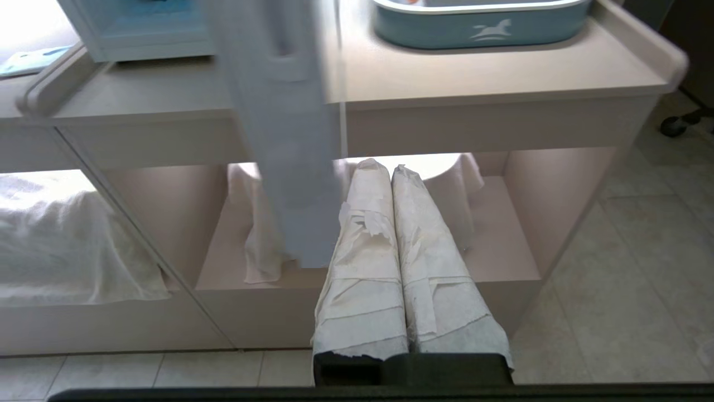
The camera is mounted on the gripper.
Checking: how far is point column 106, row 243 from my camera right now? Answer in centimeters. 82.1
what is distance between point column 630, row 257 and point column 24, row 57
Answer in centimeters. 174.5
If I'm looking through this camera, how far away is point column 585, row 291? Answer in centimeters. 122.0
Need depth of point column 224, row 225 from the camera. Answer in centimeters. 98.2
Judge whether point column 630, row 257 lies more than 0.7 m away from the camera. yes
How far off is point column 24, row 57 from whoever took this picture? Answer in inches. 24.1
